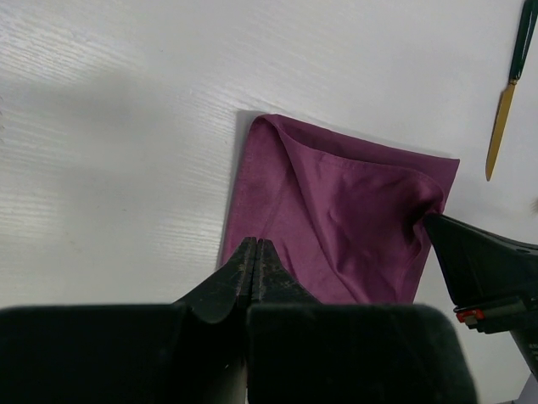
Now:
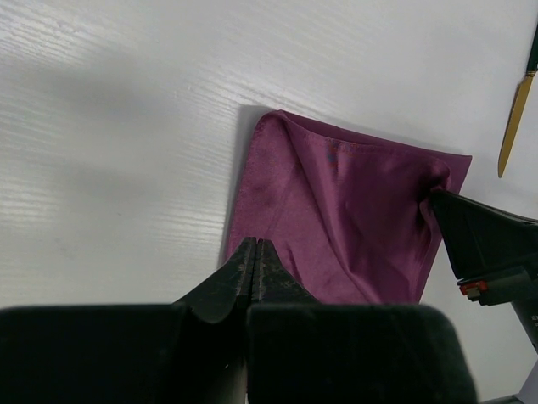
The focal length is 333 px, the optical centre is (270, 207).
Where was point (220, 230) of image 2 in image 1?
[219, 227]
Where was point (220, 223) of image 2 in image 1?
[219, 220]
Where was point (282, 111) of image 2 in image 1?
[276, 116]
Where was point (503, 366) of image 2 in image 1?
[500, 370]
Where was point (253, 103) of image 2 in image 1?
[249, 108]
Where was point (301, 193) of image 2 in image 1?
[296, 193]
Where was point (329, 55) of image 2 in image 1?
[320, 64]
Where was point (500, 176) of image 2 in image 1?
[488, 179]
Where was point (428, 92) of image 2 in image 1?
[414, 98]
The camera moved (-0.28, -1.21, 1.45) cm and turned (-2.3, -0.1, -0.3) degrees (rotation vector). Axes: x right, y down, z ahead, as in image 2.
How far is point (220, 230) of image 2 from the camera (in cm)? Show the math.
Same point in image 1: (219, 227)
Lens distortion: small
Corrected for the turn = (219, 227) rotated by (2.3, 0.1, 0.3) degrees = (220, 213)
Shift in y = 213 - 230 = -17 px
Pixels from centre = 213 - 207 = 6 px
Depth = (focal length * move down - pixels from centre * move ahead) / shift = (333 * (-1.21) - 6 * 1.45) / (-17) = (-402.93 - 8.7) / (-17) = -411.63 / (-17) = 24.2 cm
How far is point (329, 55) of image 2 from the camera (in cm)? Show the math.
Same point in image 1: (320, 64)
Lens distortion: small
Corrected for the turn = (320, 64) rotated by (2.3, 0.1, 0.3) degrees = (322, 48)
Shift in x = 322 - 329 = -7 px, too small to triangulate
Estimated depth: about 24.1 cm
